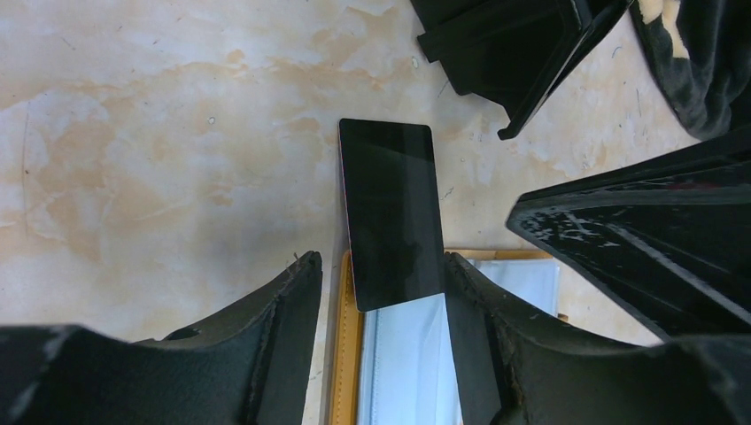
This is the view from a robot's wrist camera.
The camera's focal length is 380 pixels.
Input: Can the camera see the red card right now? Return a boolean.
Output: false
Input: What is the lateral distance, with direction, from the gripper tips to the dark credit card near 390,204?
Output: 0.4 cm to the right
